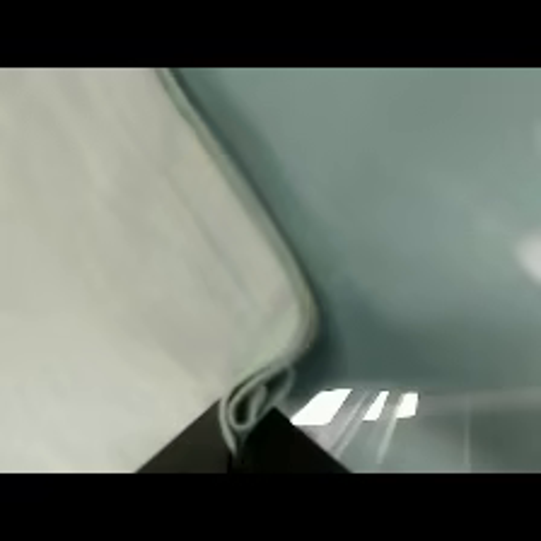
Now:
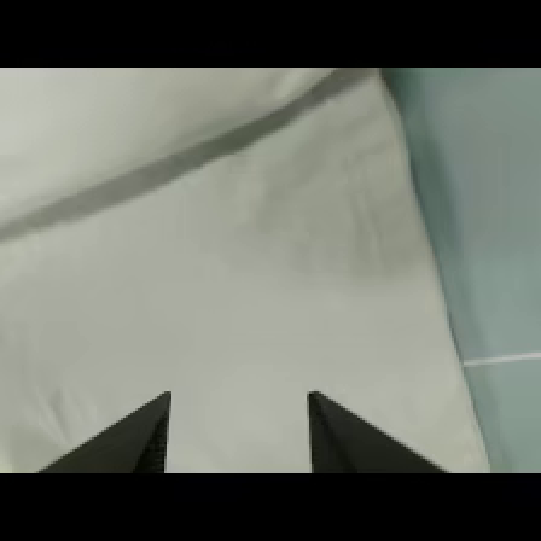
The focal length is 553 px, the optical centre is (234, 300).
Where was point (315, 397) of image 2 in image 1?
on the gripper
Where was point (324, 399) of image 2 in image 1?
on the gripper
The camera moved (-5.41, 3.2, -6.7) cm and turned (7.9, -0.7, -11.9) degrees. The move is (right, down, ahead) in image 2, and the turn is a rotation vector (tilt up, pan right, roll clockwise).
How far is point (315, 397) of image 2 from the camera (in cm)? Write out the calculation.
Match in image 1: it moves with the camera, so can't triangulate
Estimated depth: about 18.8 cm
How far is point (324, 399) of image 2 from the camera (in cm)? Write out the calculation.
Match in image 1: it moves with the camera, so can't triangulate
Estimated depth: about 18.5 cm
